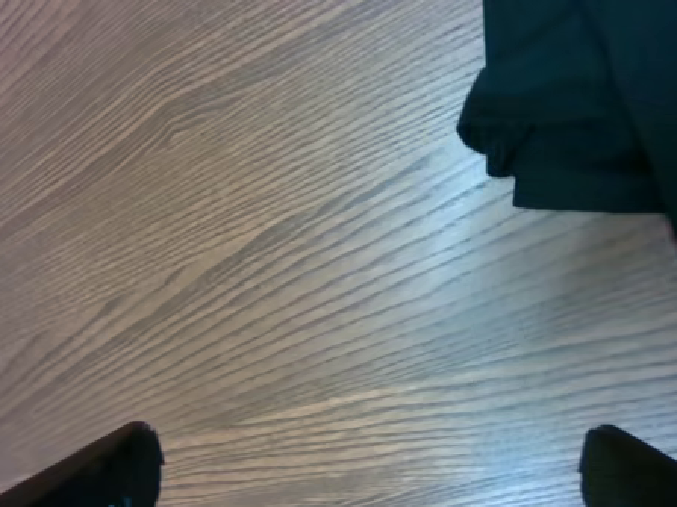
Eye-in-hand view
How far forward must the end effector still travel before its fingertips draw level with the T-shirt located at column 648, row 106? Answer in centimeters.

Roughly 13.5 cm.

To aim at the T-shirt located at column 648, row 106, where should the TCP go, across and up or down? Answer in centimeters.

Move 11.2 cm right and 5.0 cm up.

